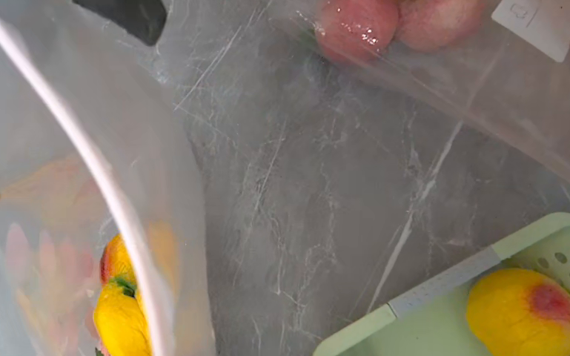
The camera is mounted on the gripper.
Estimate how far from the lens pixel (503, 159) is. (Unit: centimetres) 50.3 cm
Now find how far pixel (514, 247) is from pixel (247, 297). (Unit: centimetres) 18.0 cm
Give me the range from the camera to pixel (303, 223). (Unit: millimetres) 440 mm
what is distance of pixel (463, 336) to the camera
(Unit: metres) 0.435 m
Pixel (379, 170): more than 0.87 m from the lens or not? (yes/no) No
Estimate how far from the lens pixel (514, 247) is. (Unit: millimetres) 382 mm
